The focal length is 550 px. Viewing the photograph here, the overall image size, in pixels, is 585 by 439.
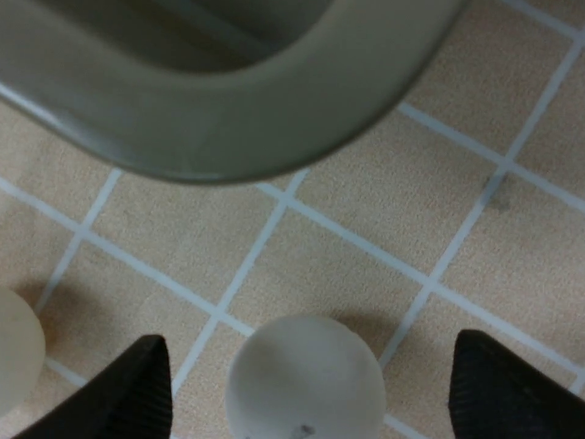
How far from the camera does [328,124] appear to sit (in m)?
0.07

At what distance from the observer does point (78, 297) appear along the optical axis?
16.6 cm

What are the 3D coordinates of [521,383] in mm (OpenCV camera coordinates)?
(37, 27, 91)

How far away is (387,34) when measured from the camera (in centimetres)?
6.9

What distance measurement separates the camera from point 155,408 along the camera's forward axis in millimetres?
106

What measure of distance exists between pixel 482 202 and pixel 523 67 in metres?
0.04

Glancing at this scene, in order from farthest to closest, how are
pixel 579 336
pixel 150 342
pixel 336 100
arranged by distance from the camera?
pixel 579 336, pixel 150 342, pixel 336 100

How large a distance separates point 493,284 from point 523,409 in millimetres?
73

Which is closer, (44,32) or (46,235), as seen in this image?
(44,32)

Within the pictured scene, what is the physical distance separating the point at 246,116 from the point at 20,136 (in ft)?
0.41

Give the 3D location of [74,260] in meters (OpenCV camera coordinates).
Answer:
(-0.065, 0.012, 0.166)

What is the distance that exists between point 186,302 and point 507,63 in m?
0.11

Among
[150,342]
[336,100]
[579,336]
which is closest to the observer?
[336,100]

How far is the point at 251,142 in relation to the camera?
7.0cm

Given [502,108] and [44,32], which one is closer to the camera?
[44,32]

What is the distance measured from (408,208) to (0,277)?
124mm

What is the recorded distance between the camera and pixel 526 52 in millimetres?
154

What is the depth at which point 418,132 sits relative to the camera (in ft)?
0.51

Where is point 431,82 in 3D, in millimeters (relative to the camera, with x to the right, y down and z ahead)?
(39, -38, 156)

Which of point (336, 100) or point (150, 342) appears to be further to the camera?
point (150, 342)

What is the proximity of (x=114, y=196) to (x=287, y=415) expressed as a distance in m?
0.08

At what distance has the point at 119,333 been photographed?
164mm

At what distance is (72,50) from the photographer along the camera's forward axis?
72mm
